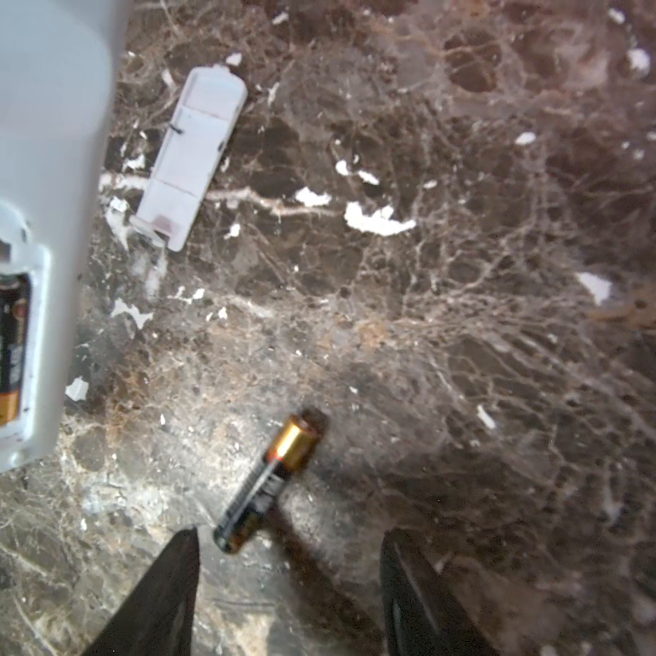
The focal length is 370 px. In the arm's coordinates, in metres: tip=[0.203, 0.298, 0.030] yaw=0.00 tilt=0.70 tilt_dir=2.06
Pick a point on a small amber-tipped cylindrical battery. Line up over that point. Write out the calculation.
Small amber-tipped cylindrical battery: pixel (293, 445)
Spot straight below the gripper: (305, 527)
Offset right in the picture ≈ -0.001 m
Offset up in the picture ≈ 0.023 m
Picture right, in the arm's axes = (cos(yaw), sin(yaw)) = (cos(0.00), sin(0.00)) = (1.000, 0.000)
Picture up, in the arm's axes = (-sin(yaw), cos(yaw)) = (0.000, 1.000)
Move = offset right * picture right + offset up * picture up = -0.001 * (1.000, 0.000) + 0.023 * (0.000, 1.000) = (-0.001, 0.023) m
Target = tip + move = (0.203, 0.298) + (-0.001, 0.023) = (0.202, 0.321) m
Distance to move = sqrt((-0.001)^2 + 0.023^2) = 0.023 m
Lined up before the move (within 0.02 m)? 0.023 >= 0.02, so no
